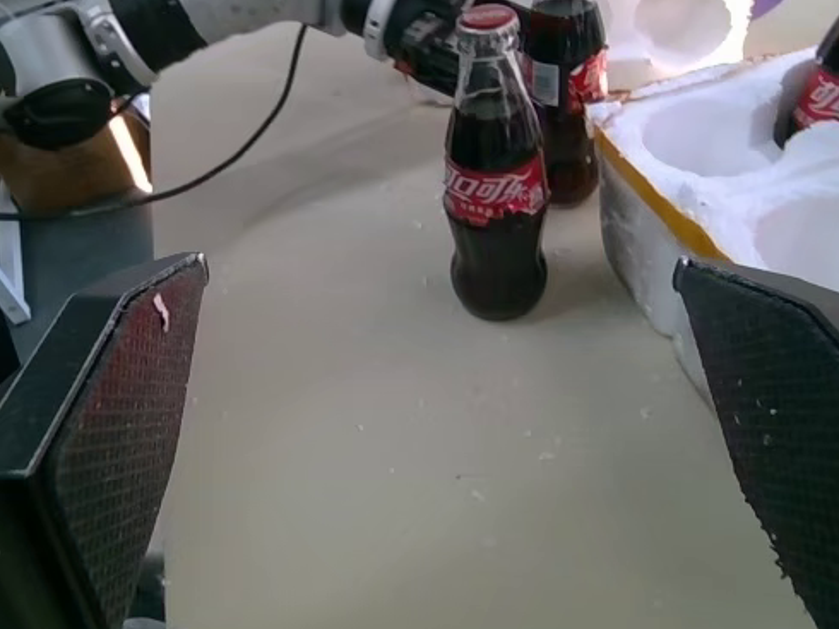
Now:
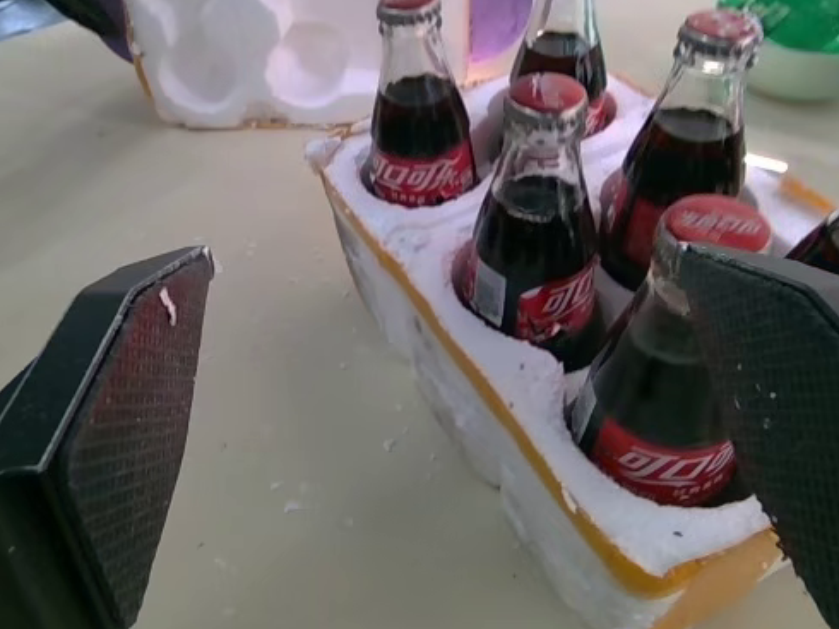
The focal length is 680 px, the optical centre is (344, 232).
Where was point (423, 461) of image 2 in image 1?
[685, 432]
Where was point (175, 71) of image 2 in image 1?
hidden
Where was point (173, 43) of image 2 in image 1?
hidden
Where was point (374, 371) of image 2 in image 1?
[627, 338]
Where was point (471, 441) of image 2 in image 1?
hidden
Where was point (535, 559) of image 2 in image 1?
hidden
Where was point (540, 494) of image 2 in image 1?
out of view
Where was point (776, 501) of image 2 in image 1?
on the gripper
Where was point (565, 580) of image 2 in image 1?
out of view
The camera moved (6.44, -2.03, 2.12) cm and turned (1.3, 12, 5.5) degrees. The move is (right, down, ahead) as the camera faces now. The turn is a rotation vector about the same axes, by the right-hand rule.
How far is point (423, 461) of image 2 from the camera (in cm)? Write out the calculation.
In image 1: (685, 432)
Lens distortion: small
Without the rotation = (685, 432) rotated by (-1.3, -12, -5.5) degrees = (540, 408)
Shift in x = 540 - 423 = 117 px
Pixels from centre = 540 - 344 = 196 px
Depth = (focal length * move right - pixels from centre * move ahead) / shift = (680 * 6.44 - 196 * 2.12) / 117 = (4379.2 - 415.52) / 117 = 3963.68 / 117 = 33.9 cm
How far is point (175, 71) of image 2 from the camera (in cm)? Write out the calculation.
In image 1: hidden, so can't triangulate
Estimated depth ~ 51.8 cm
